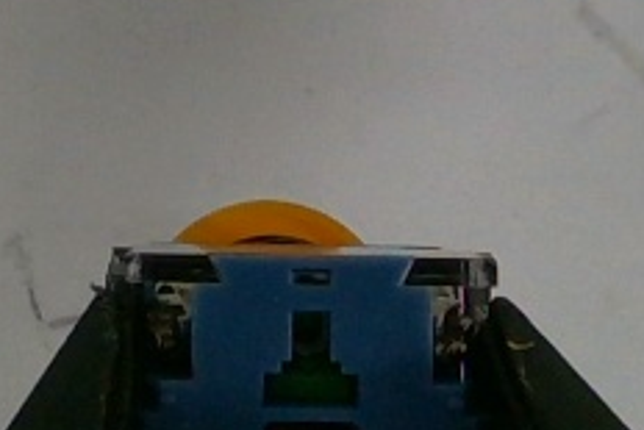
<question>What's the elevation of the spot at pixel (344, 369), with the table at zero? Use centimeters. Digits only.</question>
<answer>22.5</answer>
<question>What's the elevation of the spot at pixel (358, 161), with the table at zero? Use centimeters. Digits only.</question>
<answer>0.0</answer>
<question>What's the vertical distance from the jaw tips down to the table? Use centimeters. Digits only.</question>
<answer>21.7</answer>
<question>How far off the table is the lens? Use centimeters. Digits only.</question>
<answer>32.0</answer>
